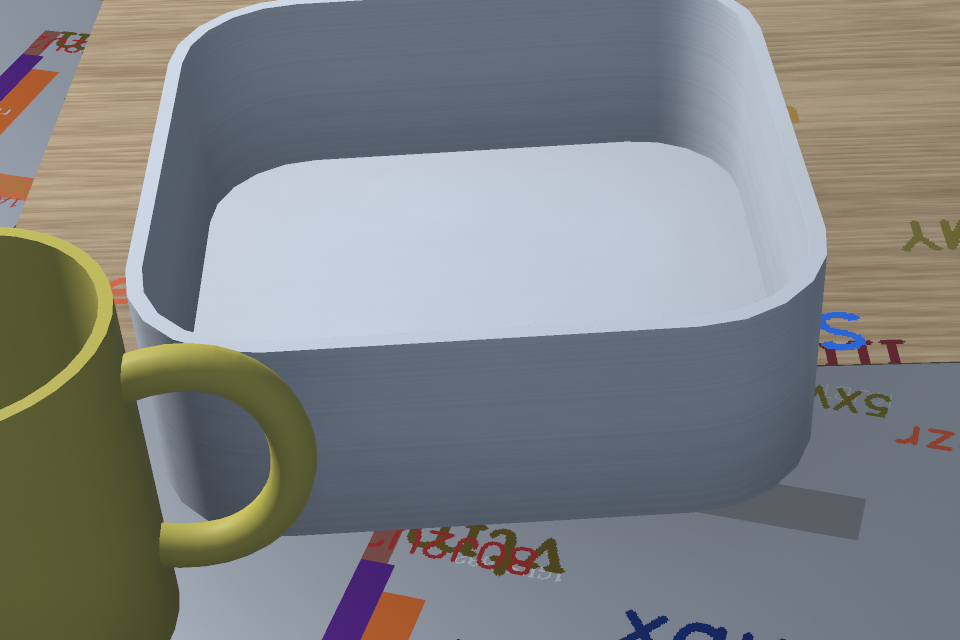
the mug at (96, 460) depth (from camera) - 352 millimeters.
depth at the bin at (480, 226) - 514 millimeters.
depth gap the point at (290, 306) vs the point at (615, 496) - 70 millimeters.
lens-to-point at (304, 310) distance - 486 millimeters.
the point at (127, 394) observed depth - 359 millimeters.
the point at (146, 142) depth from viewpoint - 565 millimeters.
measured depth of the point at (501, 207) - 521 millimeters.
